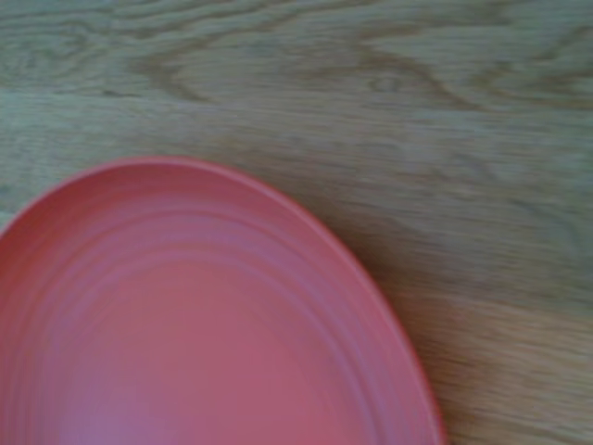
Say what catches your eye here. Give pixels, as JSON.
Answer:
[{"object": "plate", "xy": [185, 324]}]

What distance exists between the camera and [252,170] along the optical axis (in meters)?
0.236

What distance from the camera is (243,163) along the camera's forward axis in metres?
0.238

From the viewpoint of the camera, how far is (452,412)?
0.193 m

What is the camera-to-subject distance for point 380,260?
208mm
